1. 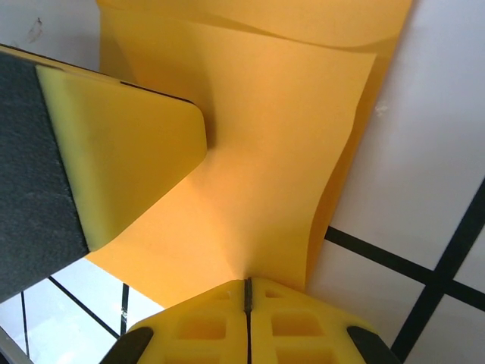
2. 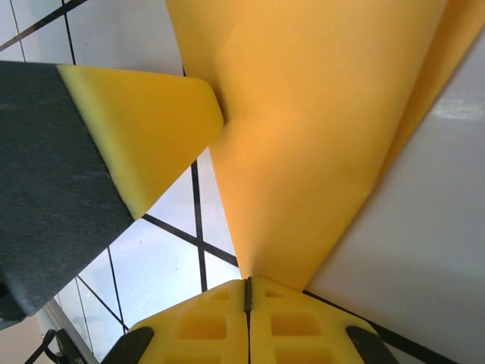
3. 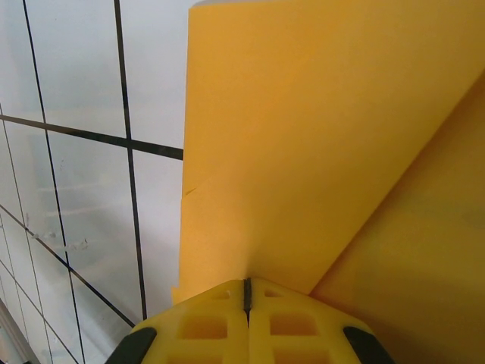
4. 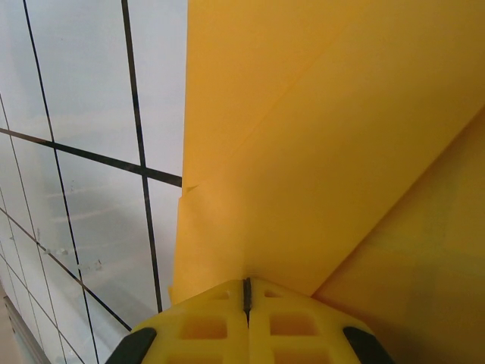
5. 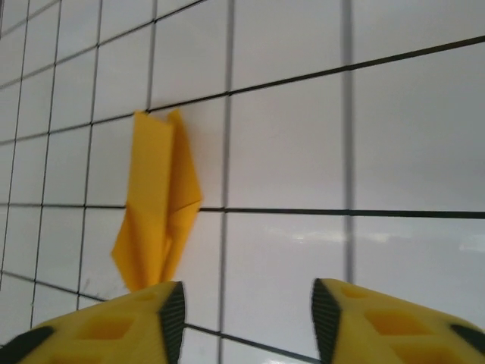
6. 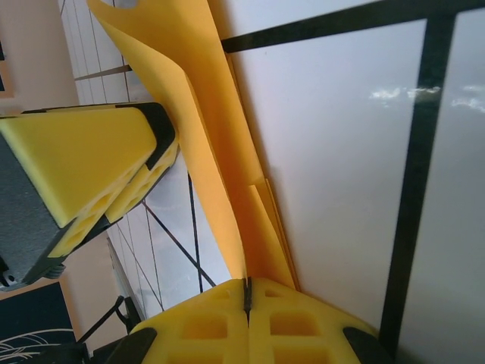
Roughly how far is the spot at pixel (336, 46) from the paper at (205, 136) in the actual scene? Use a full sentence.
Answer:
Taking depth into account, the spot at pixel (336, 46) and the paper at (205, 136) are 4.6 cm apart.
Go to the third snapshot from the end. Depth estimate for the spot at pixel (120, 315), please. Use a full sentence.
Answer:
The distance from the camera to the spot at pixel (120, 315) is 17.7 cm.
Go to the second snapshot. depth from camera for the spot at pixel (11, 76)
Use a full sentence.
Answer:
The spot at pixel (11, 76) has a depth from the camera of 5.7 cm.
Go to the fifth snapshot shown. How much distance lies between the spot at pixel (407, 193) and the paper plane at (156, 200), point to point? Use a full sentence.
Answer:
The real-world distance between the spot at pixel (407, 193) and the paper plane at (156, 200) is approximately 19.0 cm.
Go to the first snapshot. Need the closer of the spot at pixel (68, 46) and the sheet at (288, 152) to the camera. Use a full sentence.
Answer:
Between the spot at pixel (68, 46) and the sheet at (288, 152), the one closer to the camera is the sheet at (288, 152).
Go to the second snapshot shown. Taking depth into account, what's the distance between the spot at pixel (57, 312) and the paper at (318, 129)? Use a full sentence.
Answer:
Between the spot at pixel (57, 312) and the paper at (318, 129), the distance is 48.1 cm.
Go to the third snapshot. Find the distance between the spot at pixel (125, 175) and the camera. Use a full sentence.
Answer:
The z-distance from the camera to the spot at pixel (125, 175) is 13.1 cm.
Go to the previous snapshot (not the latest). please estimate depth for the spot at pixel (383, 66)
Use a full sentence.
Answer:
The spot at pixel (383, 66) lies at roughly 19.5 cm from the camera.
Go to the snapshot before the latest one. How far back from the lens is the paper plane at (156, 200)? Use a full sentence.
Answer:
Measured from the camera, the paper plane at (156, 200) is 25.5 cm away.
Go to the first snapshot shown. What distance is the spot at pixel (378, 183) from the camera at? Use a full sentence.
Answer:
The distance from the camera to the spot at pixel (378, 183) comes out to 6.9 cm.
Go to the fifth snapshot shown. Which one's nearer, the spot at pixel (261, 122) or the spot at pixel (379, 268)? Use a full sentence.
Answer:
In the depth comparison of the spot at pixel (261, 122) and the spot at pixel (379, 268), the closer one is the spot at pixel (379, 268).
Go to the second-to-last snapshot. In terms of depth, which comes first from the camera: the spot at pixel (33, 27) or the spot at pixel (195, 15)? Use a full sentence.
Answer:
The nearer to the camera, of the spot at pixel (33, 27) and the spot at pixel (195, 15), is the spot at pixel (195, 15).
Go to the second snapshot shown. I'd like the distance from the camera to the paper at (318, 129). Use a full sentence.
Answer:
The paper at (318, 129) sits 6.9 cm from the camera.
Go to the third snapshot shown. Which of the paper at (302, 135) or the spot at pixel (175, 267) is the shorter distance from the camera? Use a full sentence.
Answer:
Weighing the paper at (302, 135) against the spot at pixel (175, 267) for camera distance, the nearer is the paper at (302, 135).
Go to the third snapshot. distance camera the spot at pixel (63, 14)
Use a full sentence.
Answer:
The spot at pixel (63, 14) is at a depth of 13.9 cm.
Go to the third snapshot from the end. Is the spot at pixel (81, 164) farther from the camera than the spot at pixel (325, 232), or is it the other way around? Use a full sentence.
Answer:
Between the spot at pixel (81, 164) and the spot at pixel (325, 232), the more distant from the lens is the spot at pixel (81, 164).
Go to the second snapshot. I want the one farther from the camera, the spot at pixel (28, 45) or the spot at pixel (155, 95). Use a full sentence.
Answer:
From the camera's viewpoint, the farther of the spot at pixel (28, 45) and the spot at pixel (155, 95) is the spot at pixel (28, 45).
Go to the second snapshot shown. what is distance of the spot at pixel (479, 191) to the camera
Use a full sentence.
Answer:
The distance from the camera to the spot at pixel (479, 191) is 5.2 cm.
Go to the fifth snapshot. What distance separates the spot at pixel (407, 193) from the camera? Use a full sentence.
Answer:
The depth of the spot at pixel (407, 193) is 18.1 cm.
